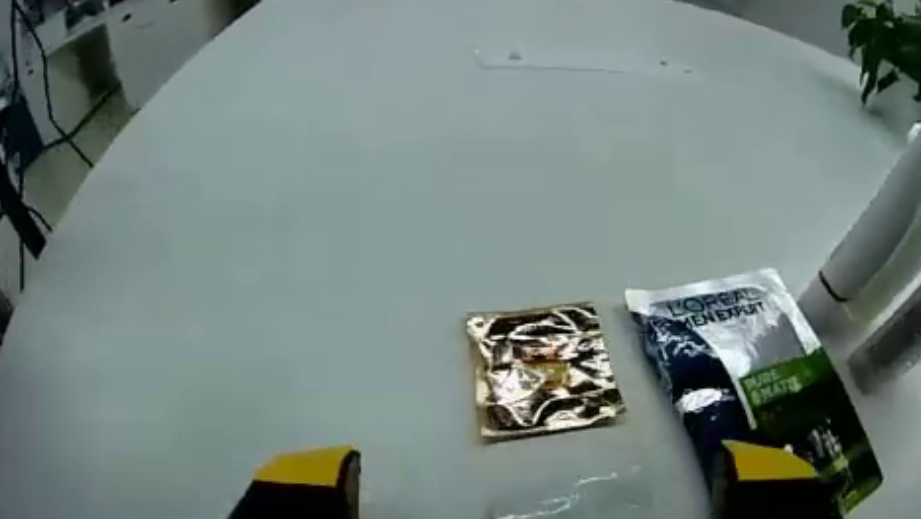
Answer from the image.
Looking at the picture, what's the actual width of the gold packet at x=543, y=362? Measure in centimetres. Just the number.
6
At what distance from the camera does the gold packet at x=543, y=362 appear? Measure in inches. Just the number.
7
